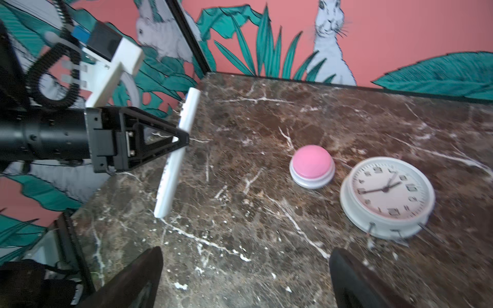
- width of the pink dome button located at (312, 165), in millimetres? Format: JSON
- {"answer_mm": 82}
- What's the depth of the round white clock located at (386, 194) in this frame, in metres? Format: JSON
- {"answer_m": 0.257}
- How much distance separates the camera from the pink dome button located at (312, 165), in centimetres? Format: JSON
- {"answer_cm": 33.3}
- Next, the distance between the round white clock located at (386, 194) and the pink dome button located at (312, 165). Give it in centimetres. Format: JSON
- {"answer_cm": 11.8}
